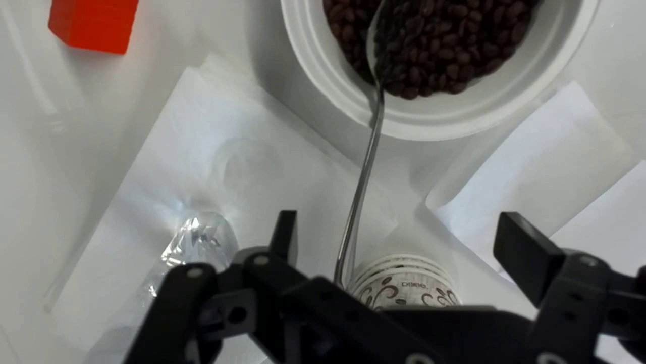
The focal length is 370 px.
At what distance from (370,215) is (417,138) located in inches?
2.73

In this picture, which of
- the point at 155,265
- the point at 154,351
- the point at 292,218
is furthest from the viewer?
the point at 155,265

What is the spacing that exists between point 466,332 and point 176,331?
0.07 m

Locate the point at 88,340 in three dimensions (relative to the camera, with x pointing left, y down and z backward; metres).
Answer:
(0.222, 0.147, -0.346)

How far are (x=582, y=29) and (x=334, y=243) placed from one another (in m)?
0.20

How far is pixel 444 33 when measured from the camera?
0.23 meters

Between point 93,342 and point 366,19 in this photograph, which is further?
point 93,342

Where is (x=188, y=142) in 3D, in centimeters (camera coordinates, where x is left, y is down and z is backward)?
(10.2, -3.0, -27.5)

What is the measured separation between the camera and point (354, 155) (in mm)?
273

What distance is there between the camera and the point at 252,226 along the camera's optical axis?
0.29 meters

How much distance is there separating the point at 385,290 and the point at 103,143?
243mm

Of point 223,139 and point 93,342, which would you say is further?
point 93,342

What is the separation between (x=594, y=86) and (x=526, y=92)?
0.253 ft

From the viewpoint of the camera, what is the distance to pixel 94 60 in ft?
0.89

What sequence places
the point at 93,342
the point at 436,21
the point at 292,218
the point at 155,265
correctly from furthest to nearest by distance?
the point at 93,342, the point at 155,265, the point at 436,21, the point at 292,218

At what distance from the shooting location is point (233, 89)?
262 millimetres

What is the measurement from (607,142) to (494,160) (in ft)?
0.24

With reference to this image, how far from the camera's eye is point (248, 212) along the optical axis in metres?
0.29

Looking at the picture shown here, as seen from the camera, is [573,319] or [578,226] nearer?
[573,319]

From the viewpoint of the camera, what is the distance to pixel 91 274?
321 mm

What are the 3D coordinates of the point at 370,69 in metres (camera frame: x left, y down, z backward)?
(-0.028, -0.073, -0.238)

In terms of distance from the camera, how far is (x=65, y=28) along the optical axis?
229mm

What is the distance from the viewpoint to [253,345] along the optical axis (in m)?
0.33
